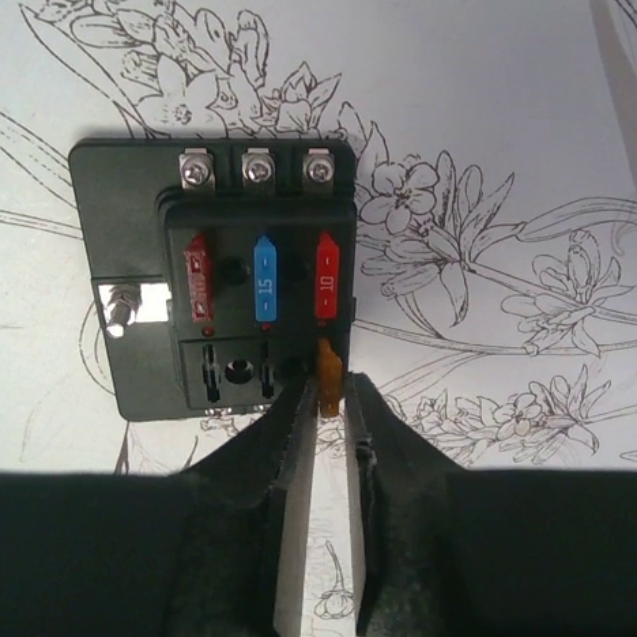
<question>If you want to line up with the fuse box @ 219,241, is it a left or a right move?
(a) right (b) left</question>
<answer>b</answer>
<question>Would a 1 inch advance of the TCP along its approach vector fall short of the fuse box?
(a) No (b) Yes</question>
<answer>a</answer>
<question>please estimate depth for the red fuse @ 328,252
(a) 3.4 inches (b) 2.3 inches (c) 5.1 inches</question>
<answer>c</answer>
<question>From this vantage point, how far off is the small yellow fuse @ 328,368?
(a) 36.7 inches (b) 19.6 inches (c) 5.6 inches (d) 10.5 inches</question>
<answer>c</answer>
